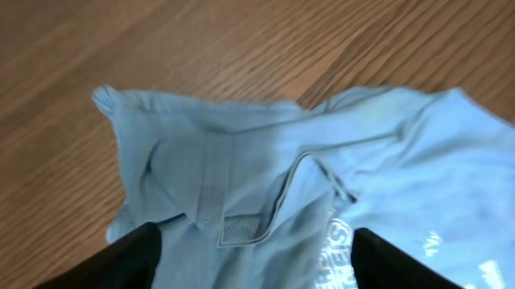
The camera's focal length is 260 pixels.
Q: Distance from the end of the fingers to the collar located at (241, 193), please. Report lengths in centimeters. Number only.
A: 6.9
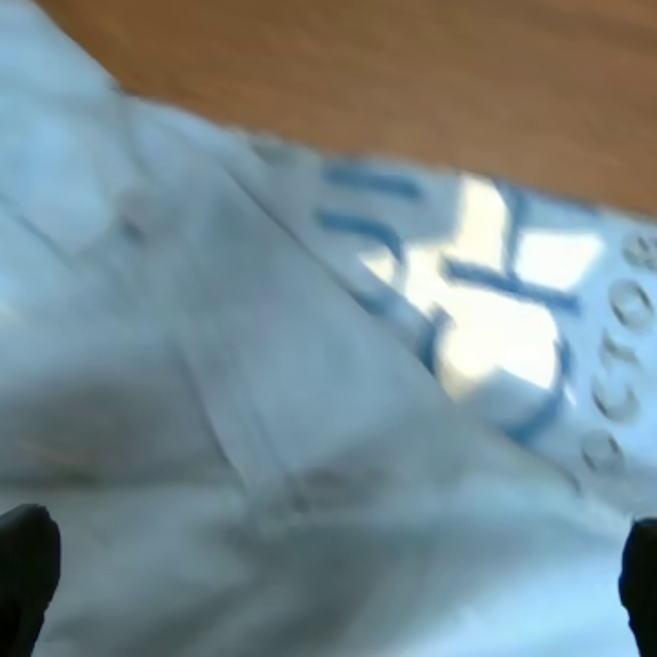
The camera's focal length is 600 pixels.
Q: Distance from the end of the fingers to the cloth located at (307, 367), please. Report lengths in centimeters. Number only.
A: 11.1
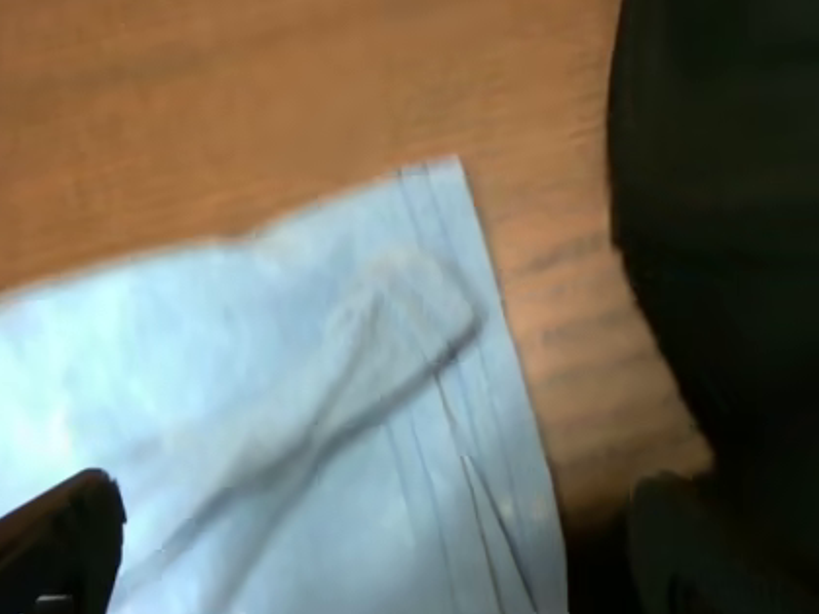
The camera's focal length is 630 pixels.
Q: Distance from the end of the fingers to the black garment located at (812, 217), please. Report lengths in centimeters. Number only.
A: 11.5
